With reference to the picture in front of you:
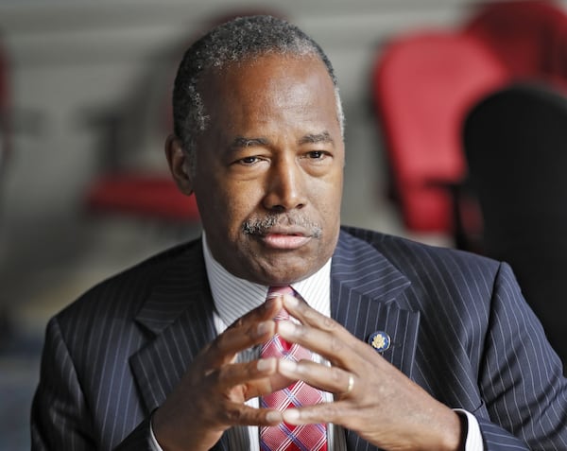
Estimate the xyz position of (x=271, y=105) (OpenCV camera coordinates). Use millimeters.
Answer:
(-17, -176, 2674)

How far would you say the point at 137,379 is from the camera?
292 cm

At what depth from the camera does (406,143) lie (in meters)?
7.60

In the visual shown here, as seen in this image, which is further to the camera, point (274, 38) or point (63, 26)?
point (63, 26)

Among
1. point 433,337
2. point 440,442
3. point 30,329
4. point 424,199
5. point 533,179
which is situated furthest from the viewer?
point 30,329

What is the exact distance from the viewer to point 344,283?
2.99m

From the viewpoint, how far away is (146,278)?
10.5 feet

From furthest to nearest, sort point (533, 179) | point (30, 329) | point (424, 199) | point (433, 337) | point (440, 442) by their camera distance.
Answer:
point (30, 329), point (424, 199), point (533, 179), point (433, 337), point (440, 442)

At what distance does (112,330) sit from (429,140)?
4.91m

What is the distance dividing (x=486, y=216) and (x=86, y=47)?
15.5 feet

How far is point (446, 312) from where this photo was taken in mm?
2846

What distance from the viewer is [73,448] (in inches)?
113

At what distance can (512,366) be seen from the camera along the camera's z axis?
2.75m

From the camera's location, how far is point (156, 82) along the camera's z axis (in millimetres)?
9461

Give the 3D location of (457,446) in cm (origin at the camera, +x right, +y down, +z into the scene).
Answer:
(23, 30, 244)

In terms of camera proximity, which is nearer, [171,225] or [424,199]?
[424,199]

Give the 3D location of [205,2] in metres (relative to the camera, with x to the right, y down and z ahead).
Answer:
(-0.39, -1.13, 9.23)

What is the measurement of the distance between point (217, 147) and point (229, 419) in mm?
615

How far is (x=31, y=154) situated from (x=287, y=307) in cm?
774

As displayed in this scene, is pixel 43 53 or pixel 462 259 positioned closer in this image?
pixel 462 259

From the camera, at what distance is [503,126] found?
4.86m

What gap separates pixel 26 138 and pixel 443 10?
2433 millimetres

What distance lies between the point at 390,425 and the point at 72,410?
74 cm
